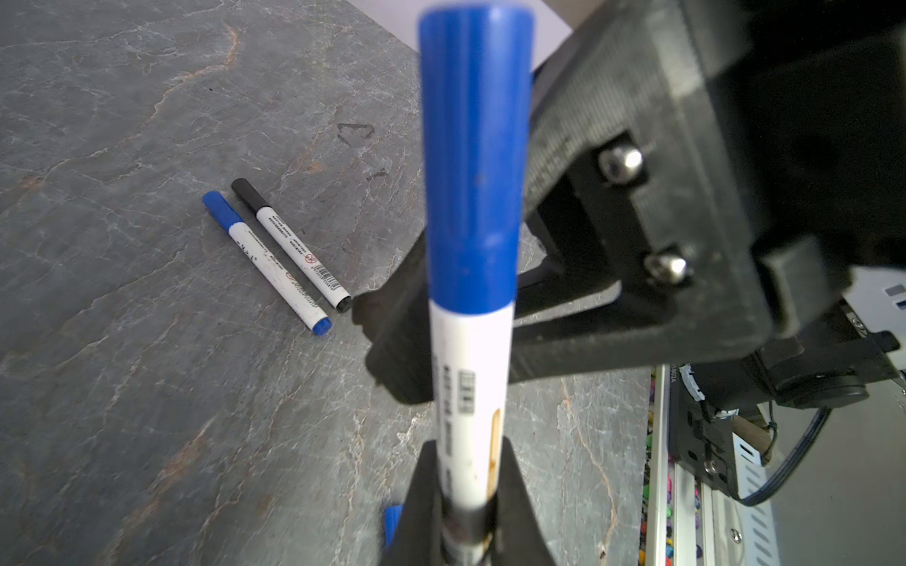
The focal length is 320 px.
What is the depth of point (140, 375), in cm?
18.6
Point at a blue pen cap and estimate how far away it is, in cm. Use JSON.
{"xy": [473, 40], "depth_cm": 3.5}
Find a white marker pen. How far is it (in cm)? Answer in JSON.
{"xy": [313, 315], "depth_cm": 22.7}
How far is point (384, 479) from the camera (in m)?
0.205
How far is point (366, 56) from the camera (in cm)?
44.6
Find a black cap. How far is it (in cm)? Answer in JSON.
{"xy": [243, 189], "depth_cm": 25.9}
